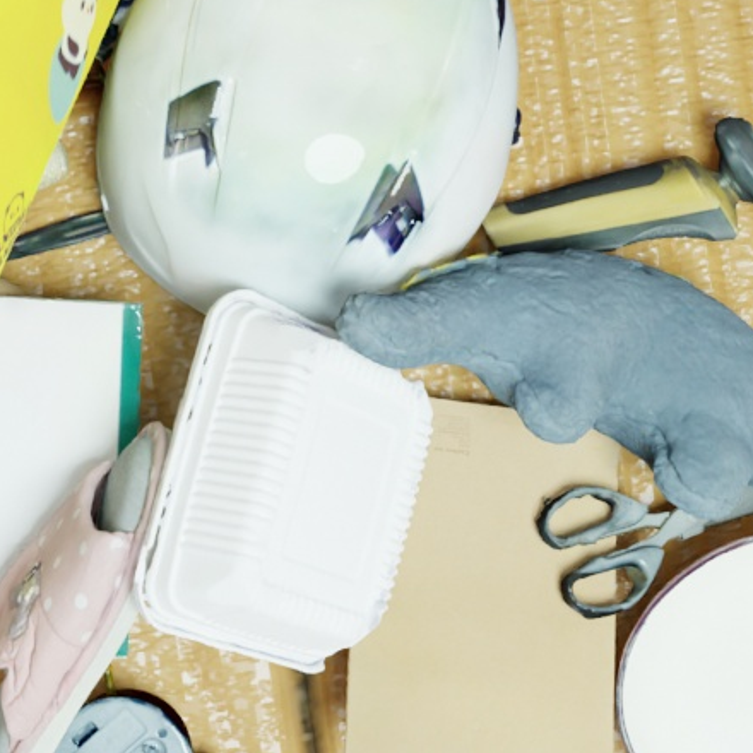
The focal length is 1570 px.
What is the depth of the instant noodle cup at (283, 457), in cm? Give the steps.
Opposite edges: (331, 336), (242, 655)
Real span ≈ 16.3 cm
Span in the image = √((331 − 242)² + (655 − 336)²) = 331 px
Distance from the camera = focal length × real span / span in the image = 1570 × 16.3 / 331 = 77.3 cm
